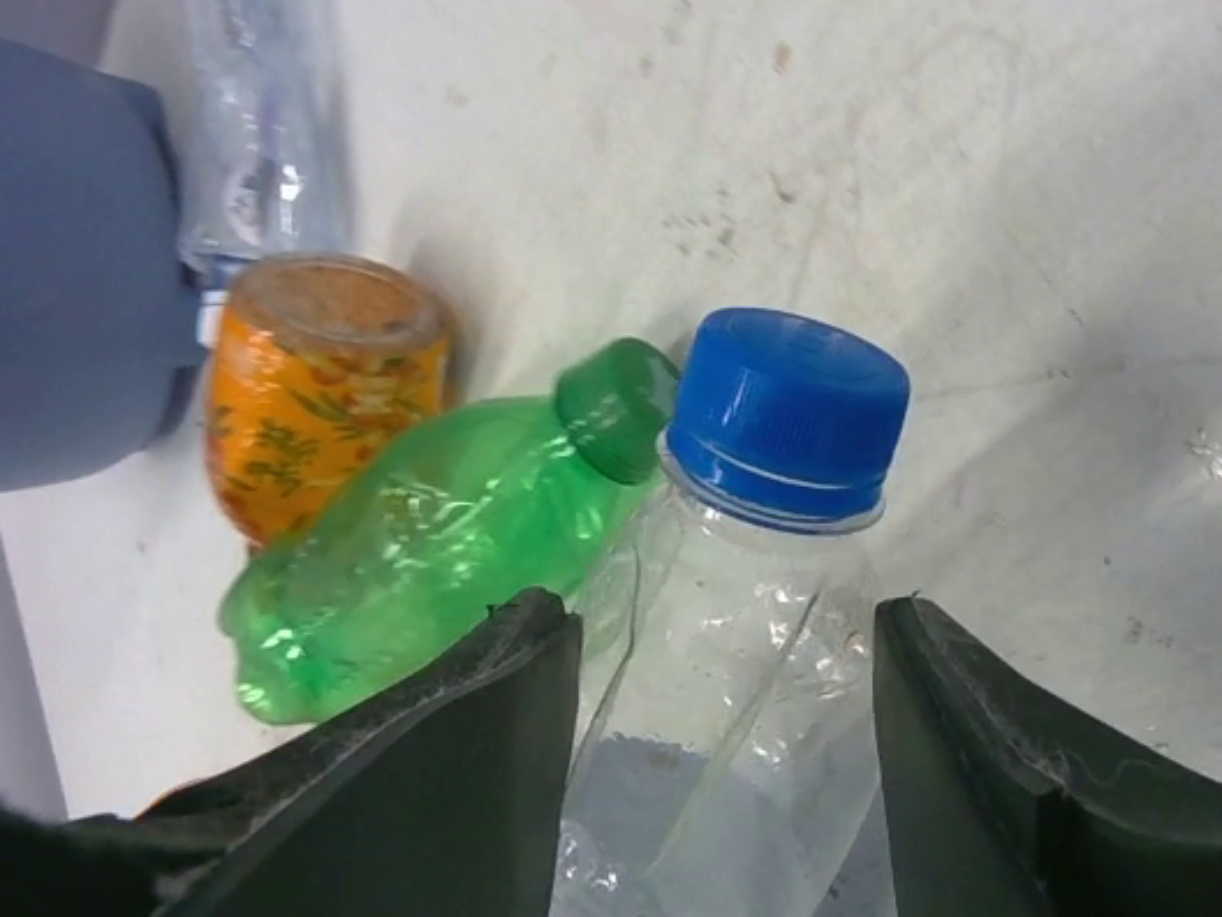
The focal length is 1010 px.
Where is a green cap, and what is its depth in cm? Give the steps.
Location: (619, 387)
Endpoints: (595, 466), (630, 339)
Apparent size = sqrt((630 - 595)**2 + (466 - 339)**2) = 132 px
Physical size ~ 3.0 cm
Distance from the camera = focal length * physical size / apparent size = 1010 * 3.0 / 132 = 23.0 cm
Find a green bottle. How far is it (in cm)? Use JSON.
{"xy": [489, 501], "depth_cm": 23.8}
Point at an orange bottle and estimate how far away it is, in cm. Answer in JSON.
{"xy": [332, 346], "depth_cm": 27.4}
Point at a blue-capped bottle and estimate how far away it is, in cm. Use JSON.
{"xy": [700, 681], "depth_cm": 14.2}
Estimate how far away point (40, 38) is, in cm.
51.2
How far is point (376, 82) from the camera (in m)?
0.340
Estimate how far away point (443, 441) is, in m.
0.241
